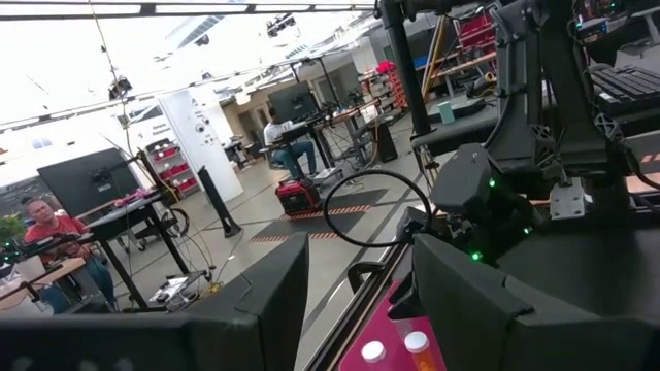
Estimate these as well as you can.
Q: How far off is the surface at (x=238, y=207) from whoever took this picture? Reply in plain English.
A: In camera coordinates, the surface at (x=238, y=207) has a depth of 5.22 m.
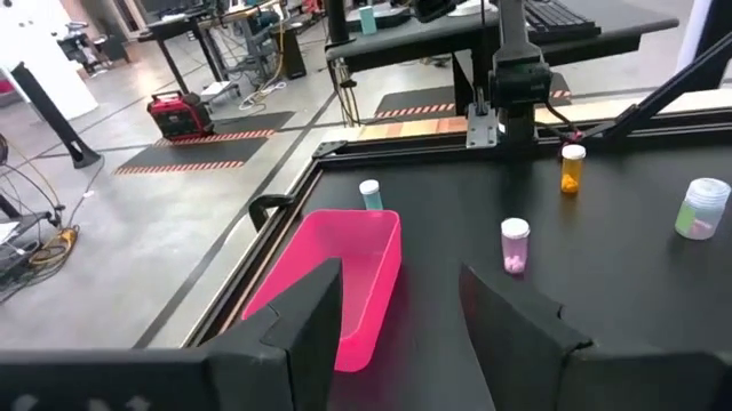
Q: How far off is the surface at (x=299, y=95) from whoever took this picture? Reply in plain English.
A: In camera coordinates, the surface at (x=299, y=95) has a depth of 3.80 m.
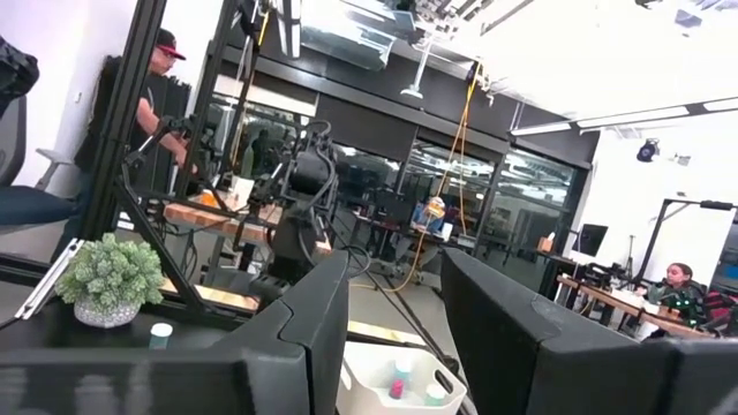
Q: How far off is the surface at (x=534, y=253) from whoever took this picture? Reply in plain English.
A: In camera coordinates, the surface at (x=534, y=253) has a depth of 5.09 m.
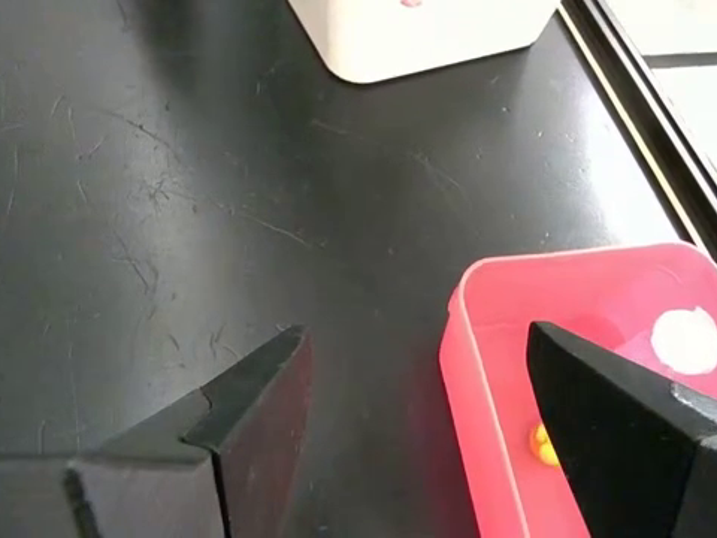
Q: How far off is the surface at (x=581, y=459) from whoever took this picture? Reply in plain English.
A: In camera coordinates, the surface at (x=581, y=459) has a depth of 0.08 m.
